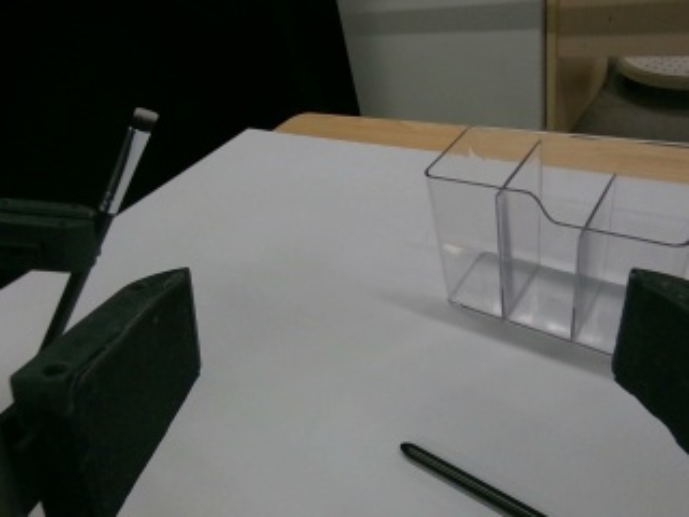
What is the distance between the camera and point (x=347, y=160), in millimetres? 513 mm
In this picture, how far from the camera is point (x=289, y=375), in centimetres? 30.2 cm
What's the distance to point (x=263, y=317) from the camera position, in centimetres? 35.1 cm
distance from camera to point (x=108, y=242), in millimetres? 504 mm
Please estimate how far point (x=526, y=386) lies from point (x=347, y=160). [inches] 13.0 in
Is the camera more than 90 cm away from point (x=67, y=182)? yes
